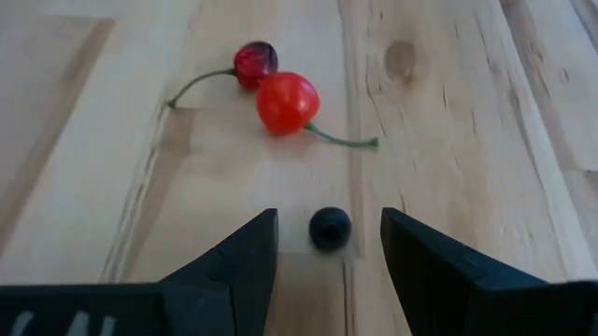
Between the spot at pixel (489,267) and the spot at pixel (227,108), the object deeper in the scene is the spot at pixel (227,108).
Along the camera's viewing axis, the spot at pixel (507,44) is 7 inches out.
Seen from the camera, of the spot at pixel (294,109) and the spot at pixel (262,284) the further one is the spot at pixel (294,109).
